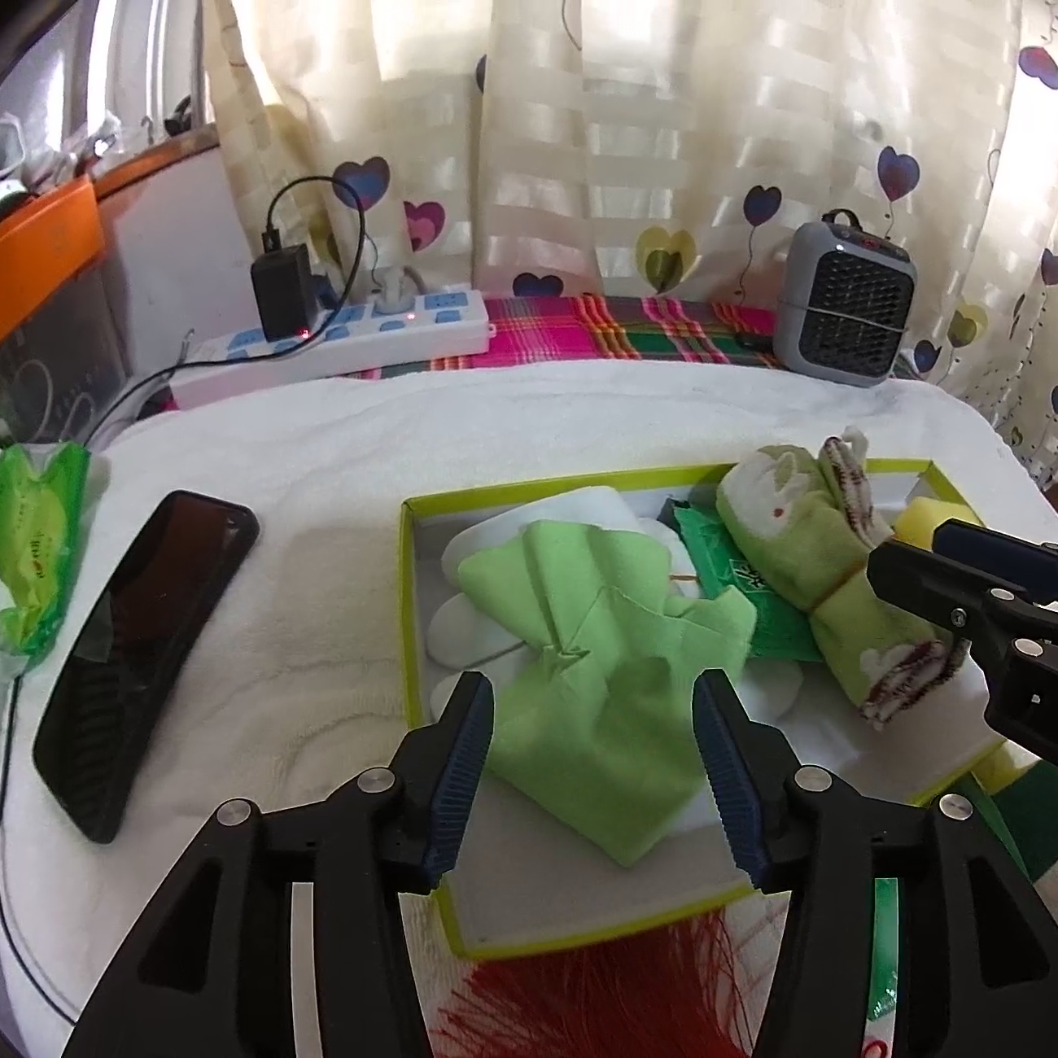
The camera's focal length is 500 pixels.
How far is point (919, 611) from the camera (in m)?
0.124
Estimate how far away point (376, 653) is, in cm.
16.6
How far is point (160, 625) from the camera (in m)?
0.145
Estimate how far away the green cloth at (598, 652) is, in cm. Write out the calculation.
True size ≈ 8.1 cm
Endpoints: (507, 780), (669, 555)
Size in the image = sqrt((669 - 507)^2 + (780 - 555)^2) = 277 px
Depth = focal length * true size / size in the image = 500 * 8.1 / 277 = 14.6 cm
